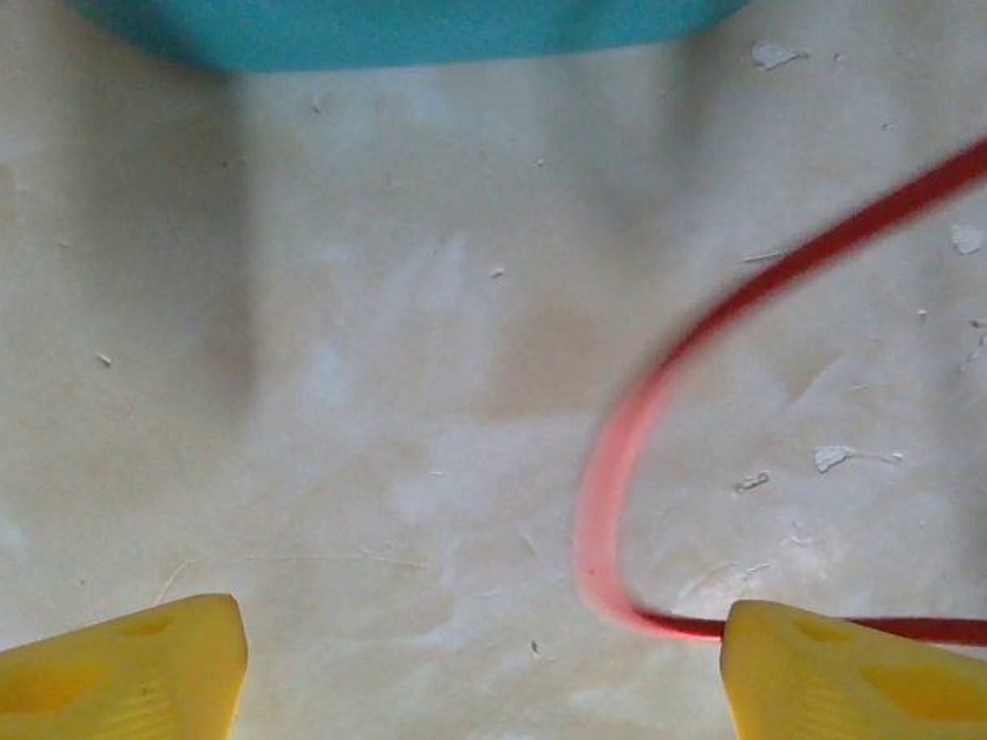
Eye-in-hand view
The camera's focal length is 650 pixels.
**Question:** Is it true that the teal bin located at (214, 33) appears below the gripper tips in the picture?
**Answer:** No

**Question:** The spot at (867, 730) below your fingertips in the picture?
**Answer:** Yes

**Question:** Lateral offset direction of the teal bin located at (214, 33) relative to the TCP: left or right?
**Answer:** Left

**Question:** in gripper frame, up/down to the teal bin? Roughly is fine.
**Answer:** 80 millimeters up

